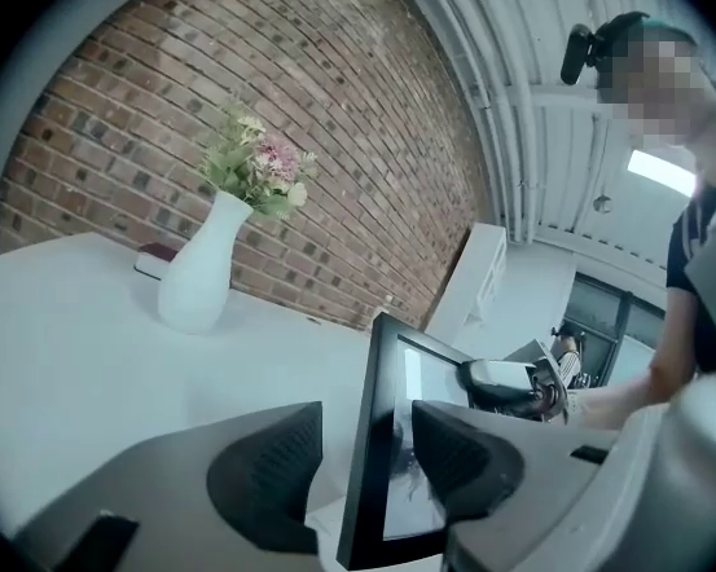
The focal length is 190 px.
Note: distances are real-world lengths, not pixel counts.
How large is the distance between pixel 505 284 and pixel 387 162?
2.334 metres

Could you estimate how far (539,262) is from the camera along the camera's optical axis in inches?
78.47

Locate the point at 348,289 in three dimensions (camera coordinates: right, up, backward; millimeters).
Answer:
(-42, -15, -902)

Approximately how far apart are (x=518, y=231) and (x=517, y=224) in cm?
13.7

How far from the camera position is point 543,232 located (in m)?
2.006

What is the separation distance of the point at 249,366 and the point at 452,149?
1.543 meters

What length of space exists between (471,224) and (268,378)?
1.916 m

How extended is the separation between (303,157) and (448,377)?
0.334 m

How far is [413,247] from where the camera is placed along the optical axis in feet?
3.683

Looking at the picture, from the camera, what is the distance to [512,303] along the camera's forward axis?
205.5cm

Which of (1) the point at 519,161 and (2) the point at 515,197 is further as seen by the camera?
(2) the point at 515,197

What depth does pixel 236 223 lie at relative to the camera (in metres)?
0.258

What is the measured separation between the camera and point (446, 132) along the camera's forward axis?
995 mm

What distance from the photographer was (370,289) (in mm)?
995

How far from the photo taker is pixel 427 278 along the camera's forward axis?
1.352m

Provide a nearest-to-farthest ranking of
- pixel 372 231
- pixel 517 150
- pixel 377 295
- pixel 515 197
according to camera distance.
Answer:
pixel 372 231 → pixel 377 295 → pixel 517 150 → pixel 515 197

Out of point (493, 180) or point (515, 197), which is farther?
point (493, 180)

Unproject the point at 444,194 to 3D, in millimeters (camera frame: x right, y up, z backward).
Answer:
(569, 619, -1175)

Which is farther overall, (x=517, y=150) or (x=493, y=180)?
(x=493, y=180)

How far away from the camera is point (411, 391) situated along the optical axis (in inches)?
4.50

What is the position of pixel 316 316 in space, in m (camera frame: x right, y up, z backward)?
(-0.179, -0.130, -0.825)

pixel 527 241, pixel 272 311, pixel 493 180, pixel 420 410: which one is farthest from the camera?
pixel 527 241

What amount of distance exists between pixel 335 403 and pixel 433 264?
4.100ft
